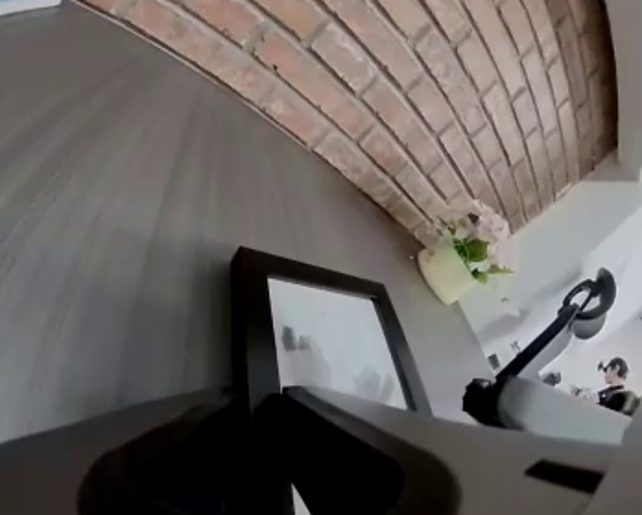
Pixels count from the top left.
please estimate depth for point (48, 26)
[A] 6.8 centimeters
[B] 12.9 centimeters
B
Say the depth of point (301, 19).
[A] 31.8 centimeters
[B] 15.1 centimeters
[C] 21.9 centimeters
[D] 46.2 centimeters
A
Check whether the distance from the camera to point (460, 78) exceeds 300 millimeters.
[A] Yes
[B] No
A
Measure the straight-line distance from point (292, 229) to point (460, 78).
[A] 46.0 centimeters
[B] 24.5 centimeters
A
